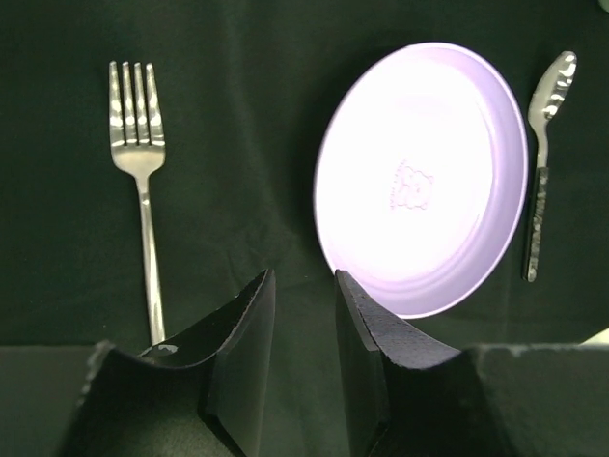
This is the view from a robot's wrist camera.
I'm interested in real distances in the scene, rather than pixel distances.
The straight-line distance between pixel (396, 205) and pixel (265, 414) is 185 mm.
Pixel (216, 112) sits 226 mm from the camera.
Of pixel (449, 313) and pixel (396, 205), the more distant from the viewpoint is pixel (449, 313).
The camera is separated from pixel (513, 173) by 315 mm.
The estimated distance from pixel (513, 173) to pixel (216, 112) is 246 mm.
